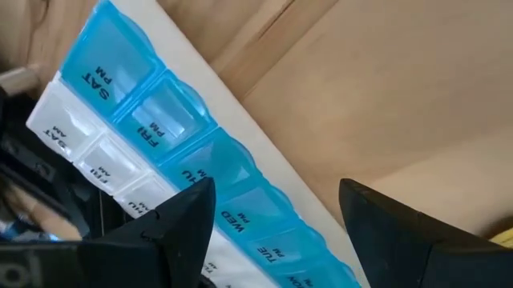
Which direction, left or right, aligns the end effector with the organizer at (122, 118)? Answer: left
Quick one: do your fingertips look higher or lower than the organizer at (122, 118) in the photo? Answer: lower
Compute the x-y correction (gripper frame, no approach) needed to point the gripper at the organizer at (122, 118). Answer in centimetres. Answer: left by 6.6, up by 3.0
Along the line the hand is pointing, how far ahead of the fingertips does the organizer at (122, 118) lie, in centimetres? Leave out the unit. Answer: 0.7
